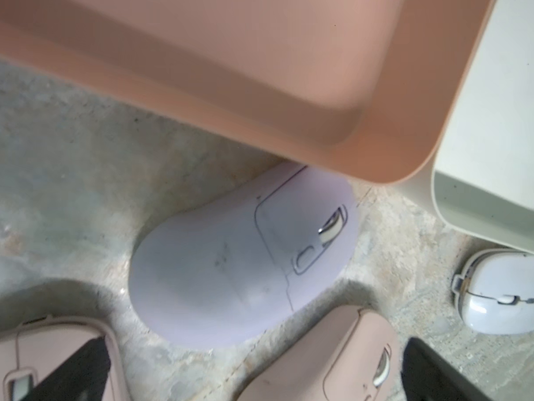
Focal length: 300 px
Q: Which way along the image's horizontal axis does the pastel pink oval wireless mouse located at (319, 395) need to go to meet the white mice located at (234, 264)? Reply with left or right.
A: Left.
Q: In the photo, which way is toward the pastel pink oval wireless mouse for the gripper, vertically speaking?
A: Down.
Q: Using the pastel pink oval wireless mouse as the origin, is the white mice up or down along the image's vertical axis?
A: Up.
